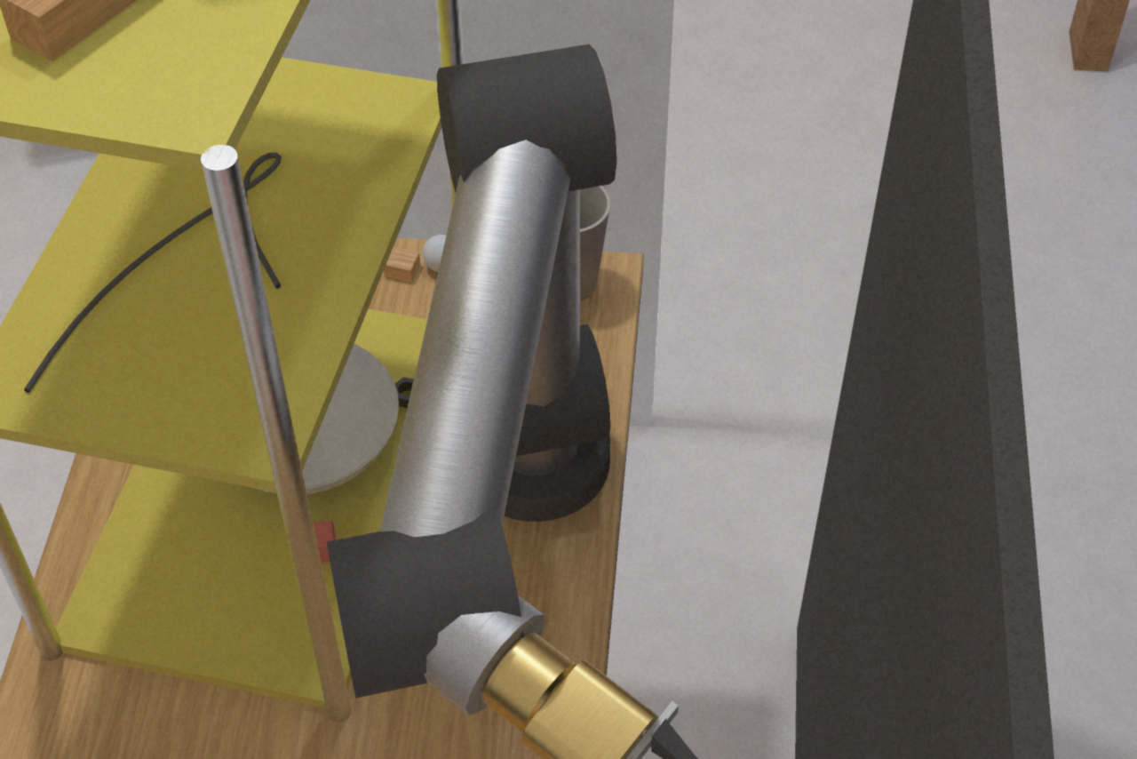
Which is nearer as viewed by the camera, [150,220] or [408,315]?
[150,220]

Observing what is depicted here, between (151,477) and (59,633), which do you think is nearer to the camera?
(59,633)

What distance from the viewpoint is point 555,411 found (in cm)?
152.0

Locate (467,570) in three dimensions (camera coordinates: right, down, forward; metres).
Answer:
(-0.065, 0.122, 1.138)

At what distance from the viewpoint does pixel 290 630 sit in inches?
59.88

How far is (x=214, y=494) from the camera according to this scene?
5.284 ft

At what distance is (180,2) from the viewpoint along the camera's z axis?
1073 mm

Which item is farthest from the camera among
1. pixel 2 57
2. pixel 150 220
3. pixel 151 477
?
pixel 151 477

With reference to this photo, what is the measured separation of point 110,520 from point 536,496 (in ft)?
1.257

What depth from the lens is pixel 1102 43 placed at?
9.873 feet

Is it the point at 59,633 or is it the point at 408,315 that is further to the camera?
the point at 408,315

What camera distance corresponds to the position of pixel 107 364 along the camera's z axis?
1.301 meters

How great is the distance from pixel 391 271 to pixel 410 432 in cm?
60.6

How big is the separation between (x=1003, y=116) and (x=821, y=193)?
0.369 metres

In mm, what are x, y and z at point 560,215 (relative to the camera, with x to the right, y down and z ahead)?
(-5, -119, 1285)

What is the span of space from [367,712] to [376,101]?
510mm

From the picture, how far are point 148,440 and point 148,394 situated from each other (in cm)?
4.2

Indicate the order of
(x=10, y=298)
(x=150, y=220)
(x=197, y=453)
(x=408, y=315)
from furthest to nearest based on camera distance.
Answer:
(x=10, y=298), (x=408, y=315), (x=150, y=220), (x=197, y=453)

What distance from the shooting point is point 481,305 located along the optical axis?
1.221 m

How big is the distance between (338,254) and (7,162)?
175.2cm

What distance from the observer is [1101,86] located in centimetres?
303.6

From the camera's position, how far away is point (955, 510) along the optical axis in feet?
3.692

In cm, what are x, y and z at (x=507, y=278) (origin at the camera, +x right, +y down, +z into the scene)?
(-4.2, -7.0, 123.1)
